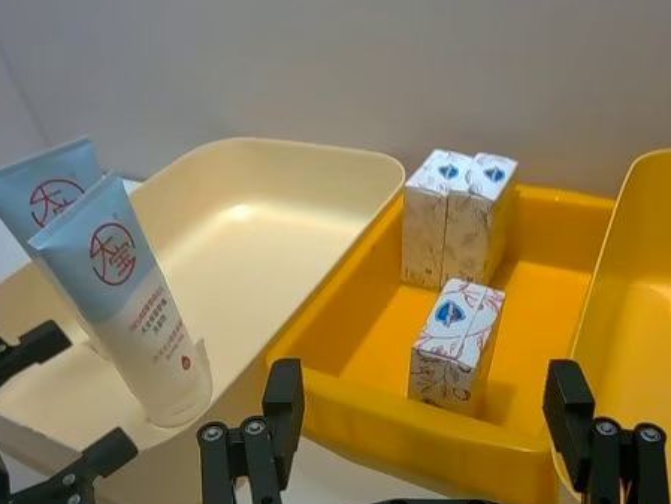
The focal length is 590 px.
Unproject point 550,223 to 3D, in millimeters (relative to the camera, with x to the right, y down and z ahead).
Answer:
(175, -23, 463)

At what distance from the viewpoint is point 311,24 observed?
0.504 meters

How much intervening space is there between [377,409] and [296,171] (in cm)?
33.4

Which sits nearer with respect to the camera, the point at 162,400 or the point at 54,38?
the point at 162,400

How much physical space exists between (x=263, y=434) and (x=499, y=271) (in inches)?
14.93

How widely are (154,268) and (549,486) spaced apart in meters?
0.275

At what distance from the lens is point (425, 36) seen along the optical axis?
0.455 meters

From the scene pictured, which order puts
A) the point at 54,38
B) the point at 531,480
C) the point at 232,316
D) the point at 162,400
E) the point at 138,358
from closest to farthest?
the point at 531,480
the point at 138,358
the point at 162,400
the point at 232,316
the point at 54,38

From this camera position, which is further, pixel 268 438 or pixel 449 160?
pixel 449 160

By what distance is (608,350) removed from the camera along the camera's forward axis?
0.395 m

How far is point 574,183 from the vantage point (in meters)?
0.456

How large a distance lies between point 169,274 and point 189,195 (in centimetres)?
8.8

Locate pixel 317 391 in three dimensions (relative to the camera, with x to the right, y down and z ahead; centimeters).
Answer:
(-1.0, 8.0, 33.7)

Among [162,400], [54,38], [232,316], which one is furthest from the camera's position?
[54,38]

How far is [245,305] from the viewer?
523 millimetres

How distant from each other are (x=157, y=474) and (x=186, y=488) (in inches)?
0.97

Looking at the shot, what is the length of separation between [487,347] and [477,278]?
0.146 meters

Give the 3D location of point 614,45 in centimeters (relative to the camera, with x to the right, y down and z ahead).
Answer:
(19.0, -14.1, 38.4)

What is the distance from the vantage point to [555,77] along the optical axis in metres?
0.418

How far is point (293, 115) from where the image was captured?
575 mm

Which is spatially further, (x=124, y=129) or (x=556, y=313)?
(x=124, y=129)

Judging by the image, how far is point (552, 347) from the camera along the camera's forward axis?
41.8 centimetres

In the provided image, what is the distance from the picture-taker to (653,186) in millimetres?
403
